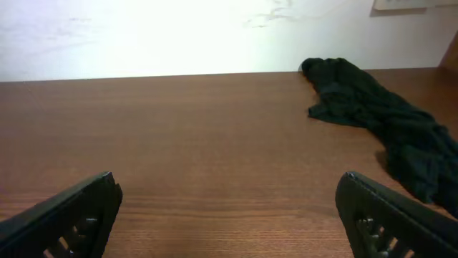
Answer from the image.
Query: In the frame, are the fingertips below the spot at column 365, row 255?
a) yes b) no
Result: b)
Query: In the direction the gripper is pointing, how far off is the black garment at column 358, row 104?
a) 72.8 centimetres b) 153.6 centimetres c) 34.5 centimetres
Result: c)
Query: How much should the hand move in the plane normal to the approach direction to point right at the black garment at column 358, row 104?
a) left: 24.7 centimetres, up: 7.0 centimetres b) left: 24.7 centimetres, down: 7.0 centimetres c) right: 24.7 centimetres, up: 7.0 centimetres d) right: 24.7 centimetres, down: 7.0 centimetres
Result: d)
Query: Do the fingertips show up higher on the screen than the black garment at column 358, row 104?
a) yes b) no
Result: b)
